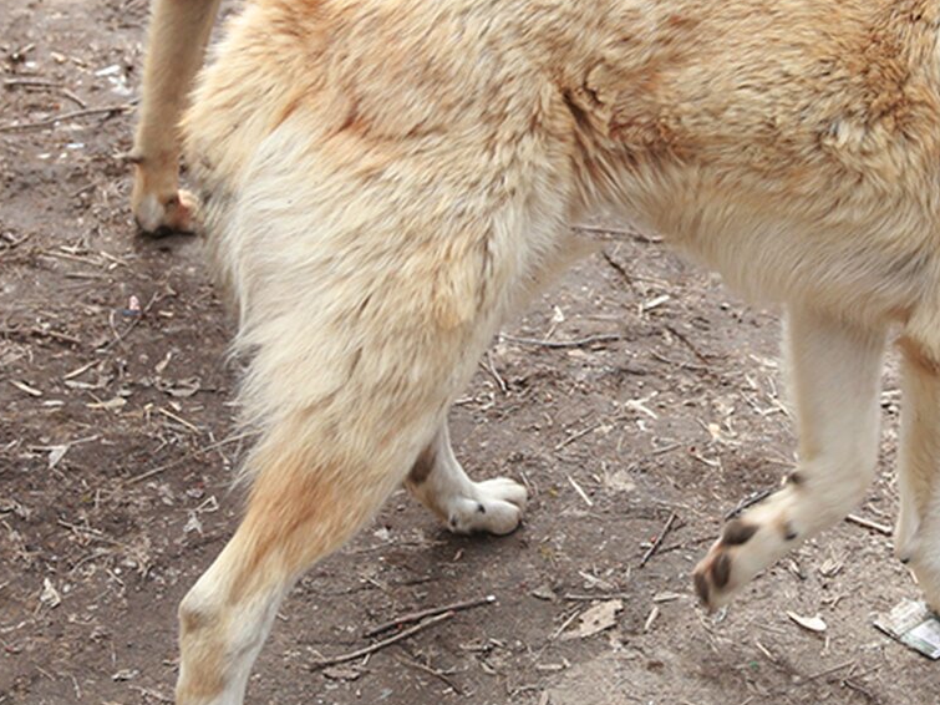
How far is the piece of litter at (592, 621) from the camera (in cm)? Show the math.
Edges: (561, 636), (623, 605)
Physical size ≈ 16.0 cm
Size in pixels = sqrt((623 - 561)^2 + (636 - 605)^2) = 69 px
Focal length ≈ 1680 px
Depth = focal length * physical size / size in pixels = 1680 * 16.0 / 69 = 389.6 cm
